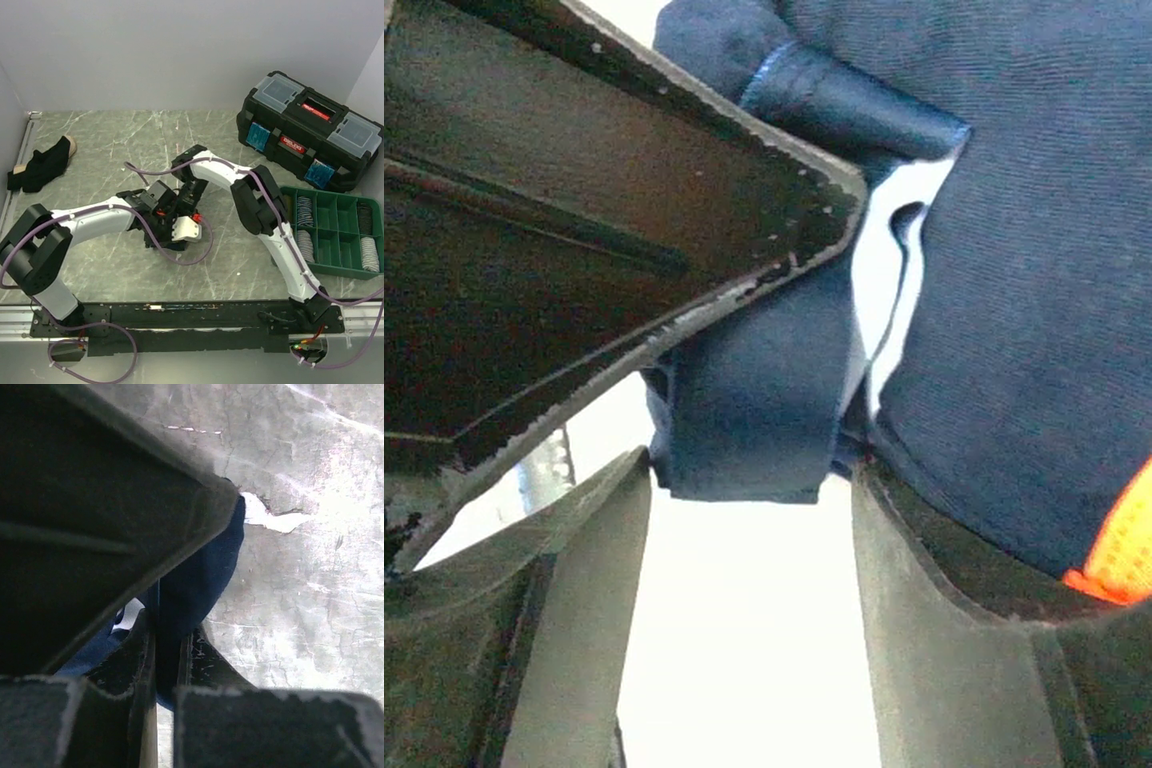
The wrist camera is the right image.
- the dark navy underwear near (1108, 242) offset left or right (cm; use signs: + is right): +5
